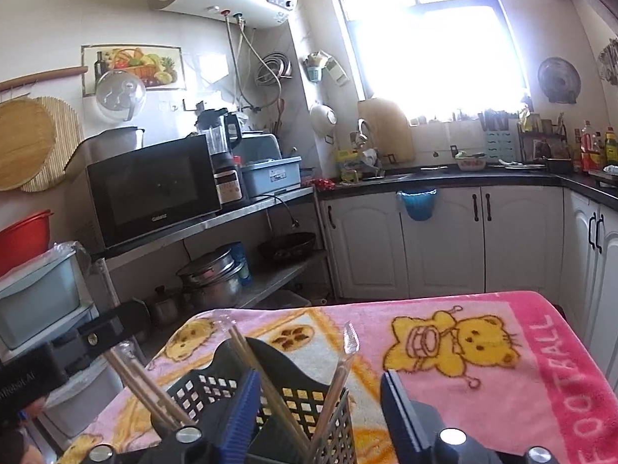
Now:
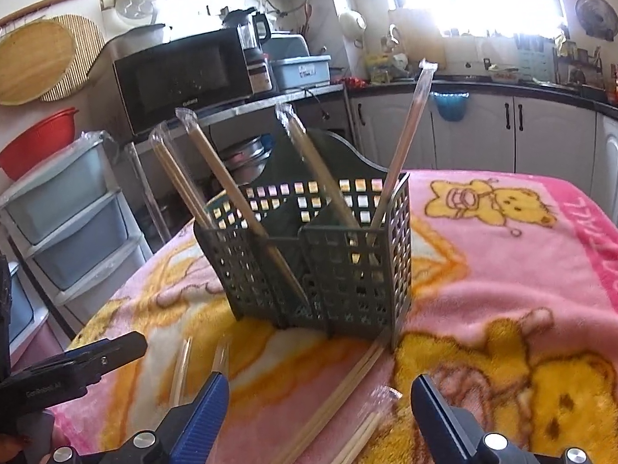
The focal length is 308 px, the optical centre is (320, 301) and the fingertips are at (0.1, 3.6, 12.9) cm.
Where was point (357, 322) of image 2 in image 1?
out of view
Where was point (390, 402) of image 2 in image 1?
out of view
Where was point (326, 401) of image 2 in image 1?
out of view
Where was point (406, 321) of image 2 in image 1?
out of view
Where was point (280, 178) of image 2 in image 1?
[228, 373]
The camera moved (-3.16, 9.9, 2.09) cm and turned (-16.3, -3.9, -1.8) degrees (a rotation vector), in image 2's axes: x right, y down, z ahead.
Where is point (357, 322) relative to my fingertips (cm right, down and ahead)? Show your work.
In image 1: out of view, so can't triangulate
Estimated depth: about 24.6 cm
Right of the camera = (x - centre x) * depth / focal length = (357 - 320) * 24.6 / 308 = 3.0 cm
Down from the camera = (y - centre y) * depth / focal length = (322 - 301) * 24.6 / 308 = 1.7 cm
Offset = (right, down, depth) - fingertips = (3.0, 1.7, 24.6) - (0.1, 3.6, 12.9) = (2.9, -1.9, 11.7) cm
Would the fingertips close on that exact spot? no
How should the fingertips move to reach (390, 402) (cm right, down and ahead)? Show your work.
In image 1: out of view, so can't triangulate
Estimated depth: about 20.6 cm
Right of the camera: about 5.0 cm
Down from the camera: about 7.1 cm
Offset = (right, down, depth) - fingertips = (5.0, 7.1, 20.6) - (0.1, 3.6, 12.9) = (4.9, 3.5, 7.7) cm
Would the fingertips close on that exact spot? no
